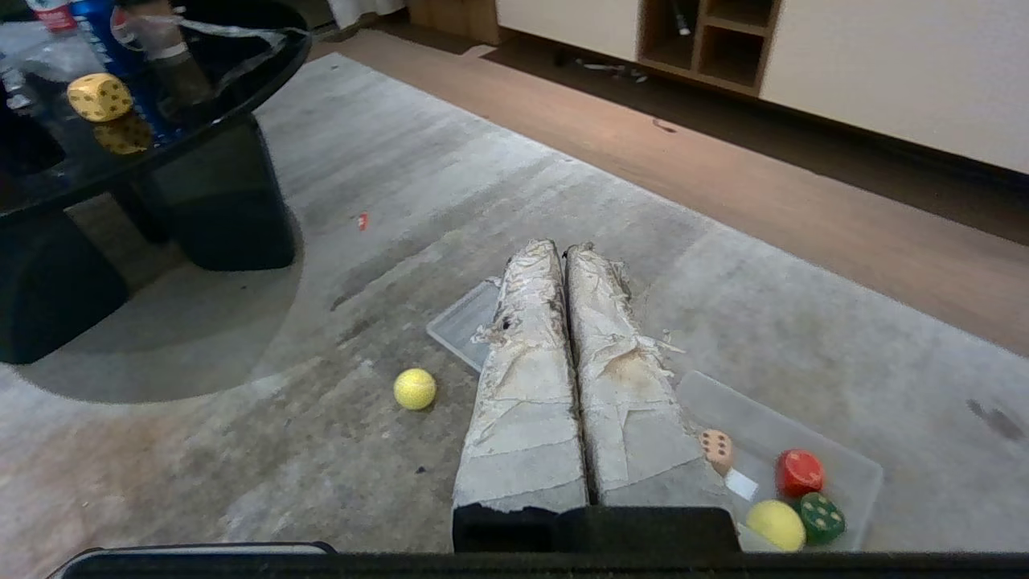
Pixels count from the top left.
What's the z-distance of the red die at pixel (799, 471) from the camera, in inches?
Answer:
Around 26.4 inches
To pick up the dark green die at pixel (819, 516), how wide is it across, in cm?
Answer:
Around 4.9 centimeters
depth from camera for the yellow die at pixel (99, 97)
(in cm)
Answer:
Around 70.4 centimeters
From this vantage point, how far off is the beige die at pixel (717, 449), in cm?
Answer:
Around 70.2 centimeters
